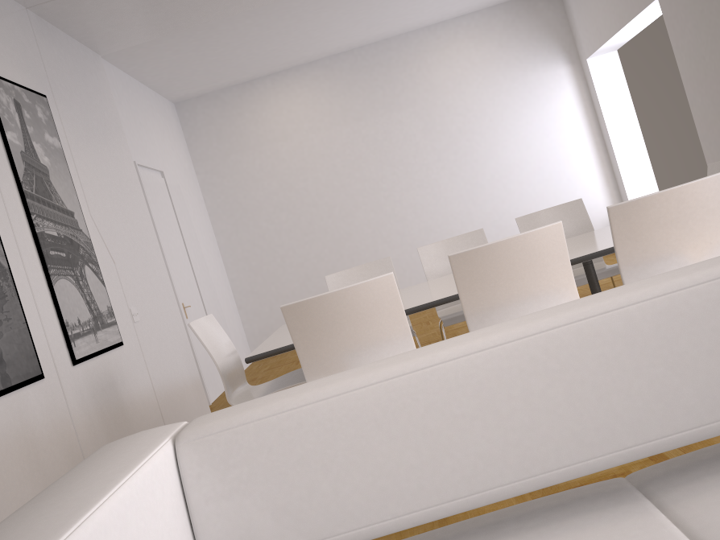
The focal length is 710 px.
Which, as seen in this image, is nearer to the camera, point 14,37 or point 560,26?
point 14,37

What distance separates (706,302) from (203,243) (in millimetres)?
7835

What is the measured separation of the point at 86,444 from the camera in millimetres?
4053

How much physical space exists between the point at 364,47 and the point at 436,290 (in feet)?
20.5

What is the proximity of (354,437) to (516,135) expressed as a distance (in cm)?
844

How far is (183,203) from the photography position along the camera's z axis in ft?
27.1

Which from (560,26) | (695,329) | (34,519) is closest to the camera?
(34,519)

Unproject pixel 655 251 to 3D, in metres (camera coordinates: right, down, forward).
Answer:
(1.20, -0.07, 2.85)

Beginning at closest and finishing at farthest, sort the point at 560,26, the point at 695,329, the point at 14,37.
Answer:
the point at 695,329
the point at 14,37
the point at 560,26

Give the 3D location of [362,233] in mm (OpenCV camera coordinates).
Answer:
(28, -472, 9261)

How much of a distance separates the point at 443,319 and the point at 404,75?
5.52 meters

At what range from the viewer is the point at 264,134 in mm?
9238

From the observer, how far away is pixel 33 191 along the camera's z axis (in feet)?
14.0

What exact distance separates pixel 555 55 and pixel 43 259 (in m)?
7.09

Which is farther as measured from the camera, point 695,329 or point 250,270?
point 250,270

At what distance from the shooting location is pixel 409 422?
3.93 feet

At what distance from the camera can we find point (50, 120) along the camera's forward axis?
15.8ft

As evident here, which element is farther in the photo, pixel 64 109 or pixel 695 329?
pixel 64 109

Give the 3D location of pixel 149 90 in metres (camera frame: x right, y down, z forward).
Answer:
(-2.43, -2.07, 8.24)

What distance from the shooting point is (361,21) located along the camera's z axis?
26.6ft

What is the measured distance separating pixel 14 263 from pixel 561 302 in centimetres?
283

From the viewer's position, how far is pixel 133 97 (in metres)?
7.52

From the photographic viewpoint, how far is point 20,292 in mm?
3829
